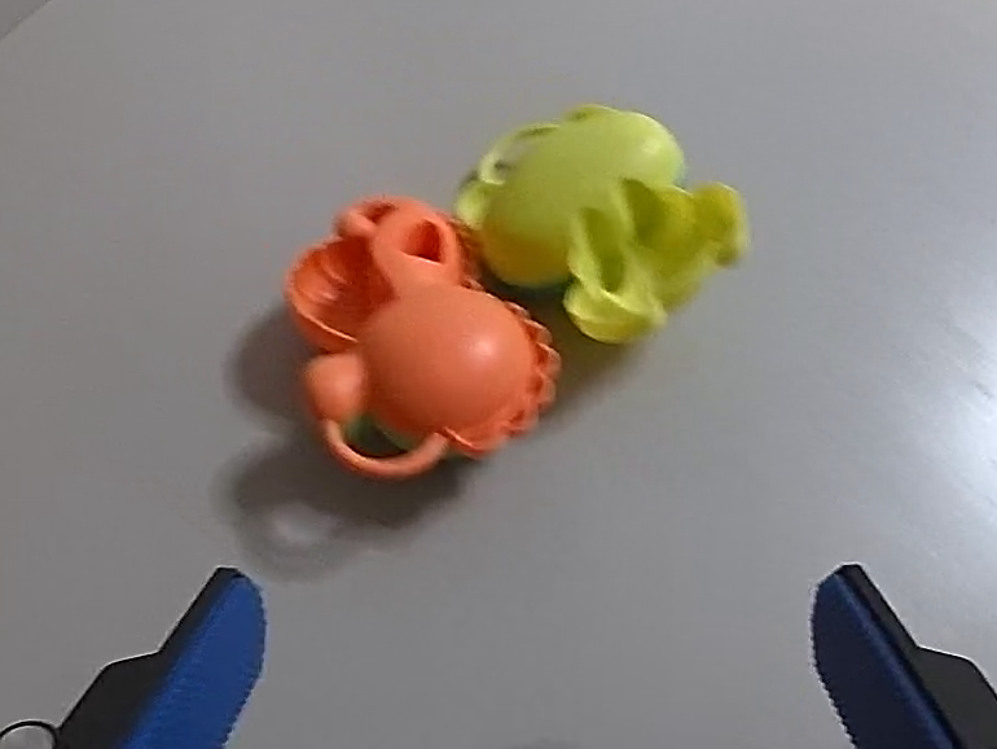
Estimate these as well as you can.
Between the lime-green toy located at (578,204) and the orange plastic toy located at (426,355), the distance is 5.1 cm.
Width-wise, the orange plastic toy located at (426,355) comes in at 4.4 cm.
